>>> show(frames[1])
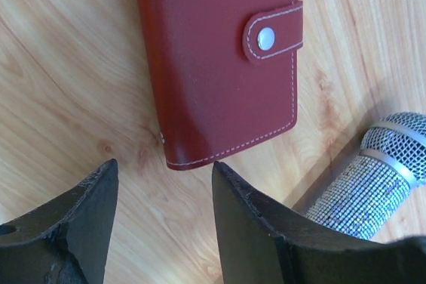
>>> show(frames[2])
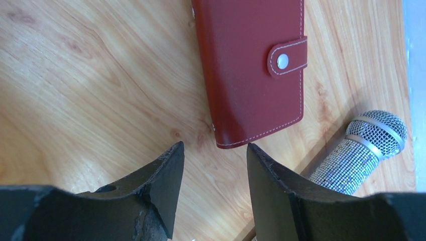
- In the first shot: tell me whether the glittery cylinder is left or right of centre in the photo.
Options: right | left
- right
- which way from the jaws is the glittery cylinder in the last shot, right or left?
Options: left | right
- right
